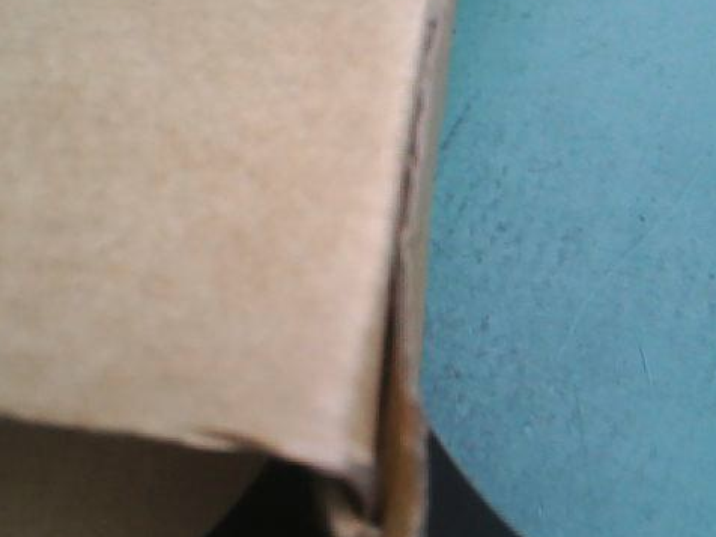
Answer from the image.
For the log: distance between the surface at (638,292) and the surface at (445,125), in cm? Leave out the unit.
9.9
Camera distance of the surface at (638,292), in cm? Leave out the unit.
27.1
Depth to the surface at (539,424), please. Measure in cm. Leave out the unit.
25.1
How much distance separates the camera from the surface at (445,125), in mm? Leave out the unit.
302
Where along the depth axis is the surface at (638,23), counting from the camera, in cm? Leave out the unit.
32.2
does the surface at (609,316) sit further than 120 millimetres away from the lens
yes
